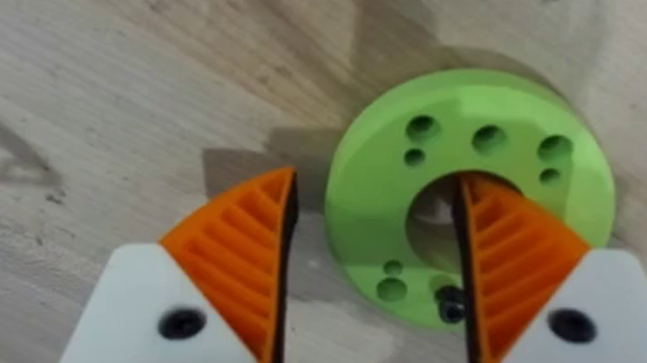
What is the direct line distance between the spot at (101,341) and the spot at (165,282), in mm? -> 18 mm
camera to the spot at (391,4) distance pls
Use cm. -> 17.7 cm
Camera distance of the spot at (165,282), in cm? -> 12.8 cm
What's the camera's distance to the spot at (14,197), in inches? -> 8.8 in
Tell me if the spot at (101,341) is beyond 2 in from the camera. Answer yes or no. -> yes
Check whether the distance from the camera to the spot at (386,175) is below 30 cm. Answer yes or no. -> yes
